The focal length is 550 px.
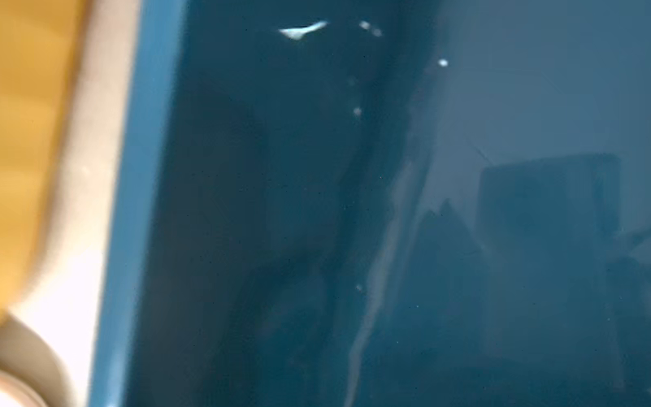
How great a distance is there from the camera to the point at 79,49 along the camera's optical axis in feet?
0.447

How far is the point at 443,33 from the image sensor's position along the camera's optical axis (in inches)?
4.04

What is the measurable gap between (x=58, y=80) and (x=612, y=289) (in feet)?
0.386

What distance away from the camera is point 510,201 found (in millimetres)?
102

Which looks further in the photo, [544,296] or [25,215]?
[25,215]

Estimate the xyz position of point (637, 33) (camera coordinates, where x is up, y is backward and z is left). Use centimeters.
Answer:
(2.3, -9.6, -4.6)

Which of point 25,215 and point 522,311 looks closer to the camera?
point 522,311

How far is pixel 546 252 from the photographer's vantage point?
101 millimetres

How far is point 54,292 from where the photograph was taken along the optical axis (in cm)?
14.5

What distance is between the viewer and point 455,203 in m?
0.104

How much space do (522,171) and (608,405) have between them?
0.040 m

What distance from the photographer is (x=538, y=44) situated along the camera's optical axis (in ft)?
0.328

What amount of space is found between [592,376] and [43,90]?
0.396ft

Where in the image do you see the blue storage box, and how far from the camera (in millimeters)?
(574, 232), 99 millimeters

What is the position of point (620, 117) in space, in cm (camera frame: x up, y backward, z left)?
(1.1, -9.7, -4.5)

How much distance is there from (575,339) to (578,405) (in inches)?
0.44

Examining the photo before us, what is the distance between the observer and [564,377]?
0.330ft
